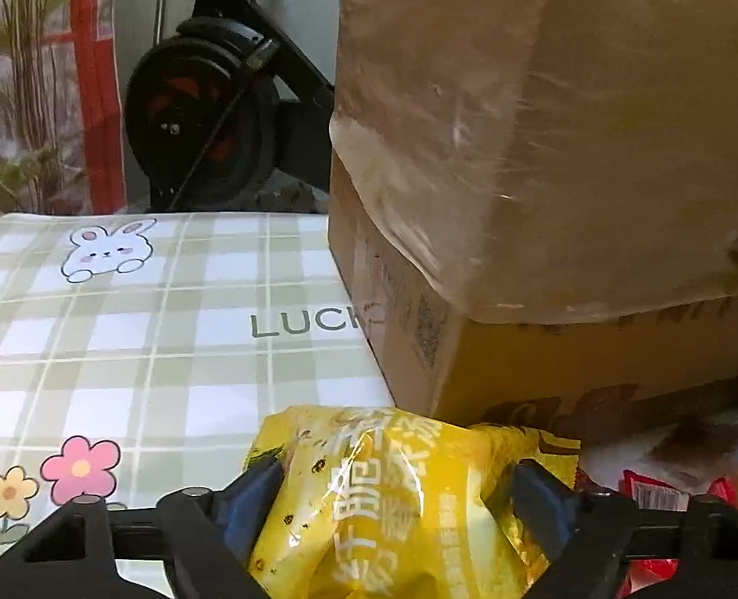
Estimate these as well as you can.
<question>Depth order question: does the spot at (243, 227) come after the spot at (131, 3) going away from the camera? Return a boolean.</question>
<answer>false</answer>
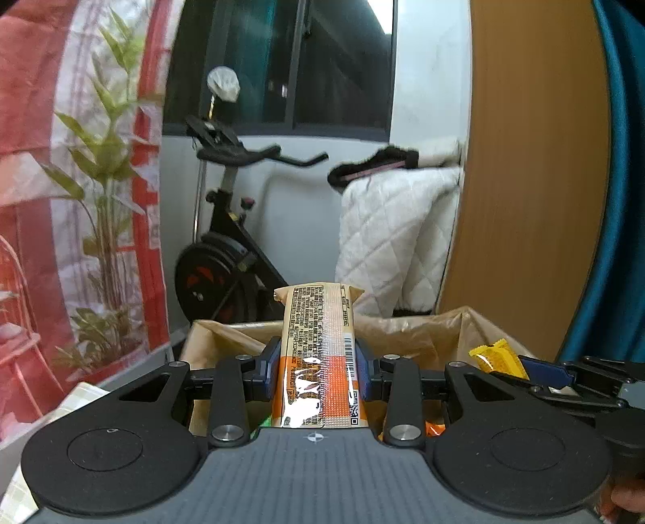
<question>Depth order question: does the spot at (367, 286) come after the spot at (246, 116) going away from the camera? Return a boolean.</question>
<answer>false</answer>
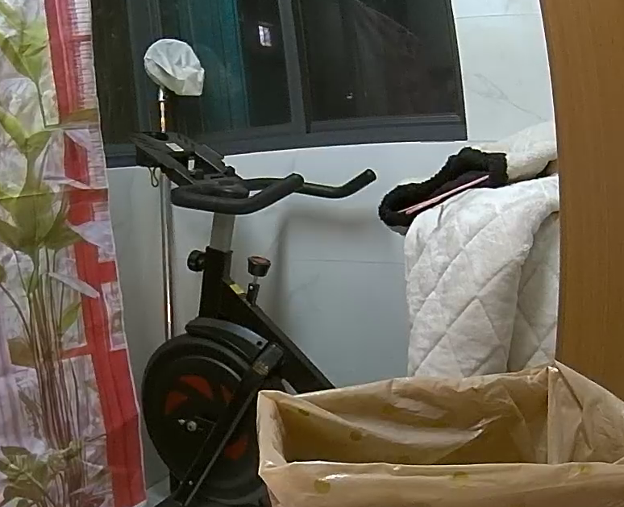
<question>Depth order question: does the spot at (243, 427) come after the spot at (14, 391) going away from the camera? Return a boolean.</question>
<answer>true</answer>
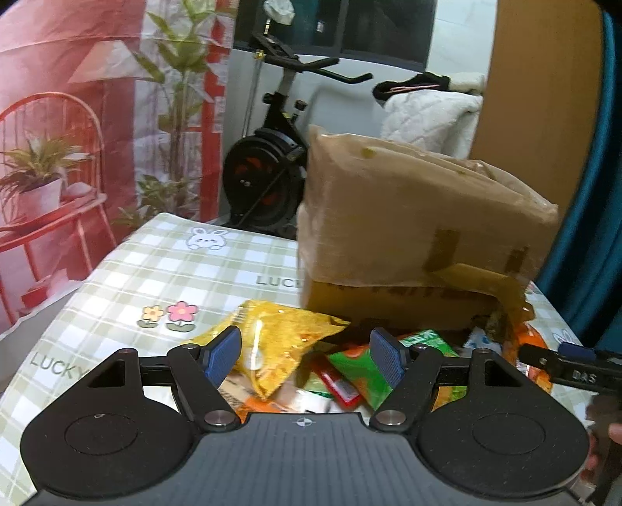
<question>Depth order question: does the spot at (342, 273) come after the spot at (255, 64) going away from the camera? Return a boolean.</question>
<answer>false</answer>
